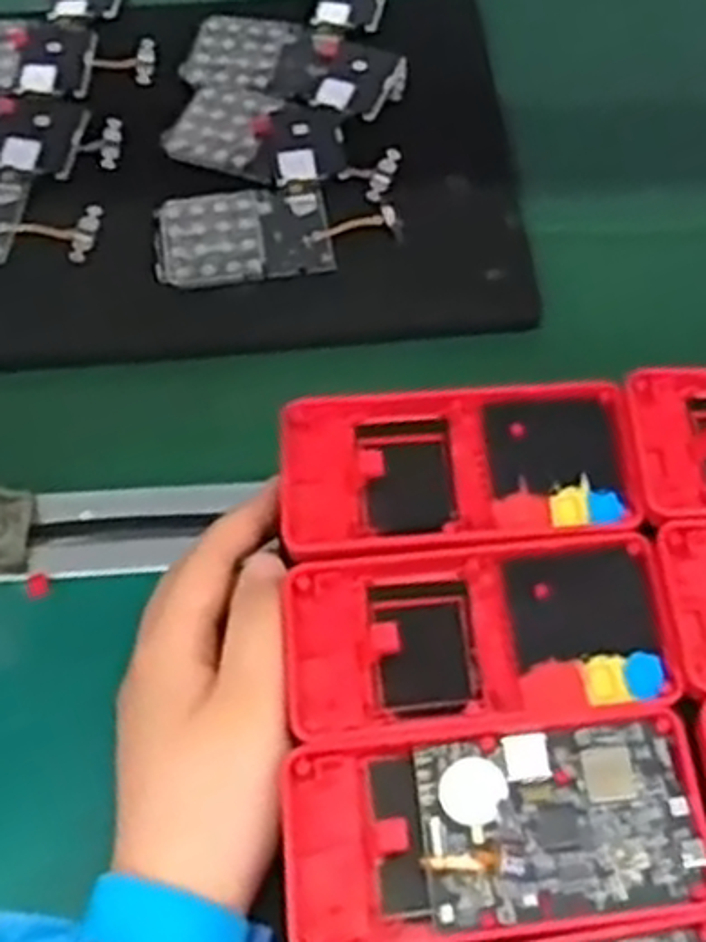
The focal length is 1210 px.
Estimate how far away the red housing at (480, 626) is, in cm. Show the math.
Opposite edges: (286, 656), (661, 611)
Real size ≈ 12.1 cm
Size in pixels = √((661 − 286)² + (656 − 611)²) = 378 px
Distance = focal length × real size / size in pixels = 1210 × 12.1 / 378 = 38.7 cm
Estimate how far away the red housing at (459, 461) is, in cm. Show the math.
Opposite edges: (279, 483), (631, 449)
Real size ≈ 12.3 cm
Size in pixels = √((631 − 279)² + (483 − 449)²) = 354 px
Distance = focal length × real size / size in pixels = 1210 × 12.3 / 354 = 42.0 cm
